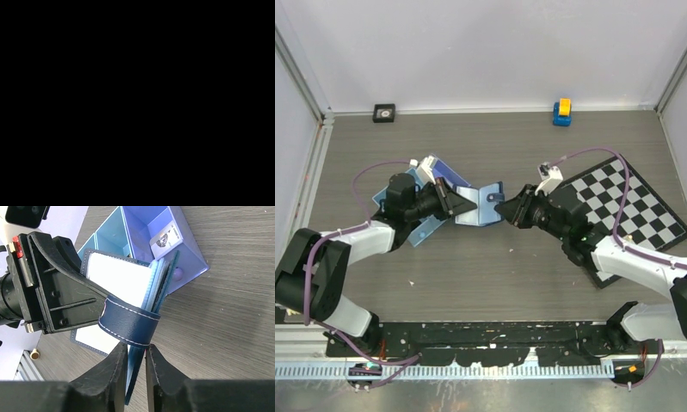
How far do the fingertips need to slide left or right to match up with the navy cover at (133,370)?
Left: 1 millimeter.
Give me the fingertip distance to the looped snap strap at (130,323).
A) 62 millimeters
B) 29 millimeters
B
